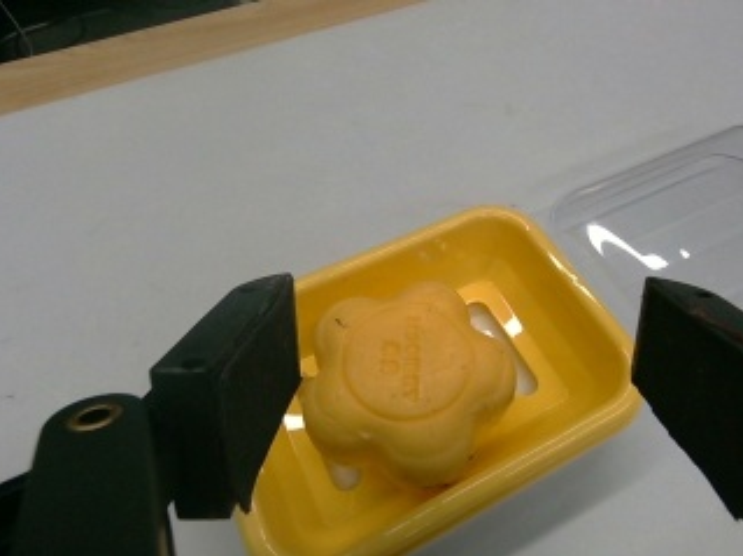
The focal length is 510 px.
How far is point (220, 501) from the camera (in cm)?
6.9
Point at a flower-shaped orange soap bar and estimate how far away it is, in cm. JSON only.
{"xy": [411, 385], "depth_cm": 14.3}
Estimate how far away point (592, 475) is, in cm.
17.4
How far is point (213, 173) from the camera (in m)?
0.25
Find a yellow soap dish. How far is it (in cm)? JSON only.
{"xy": [483, 252], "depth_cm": 20.1}
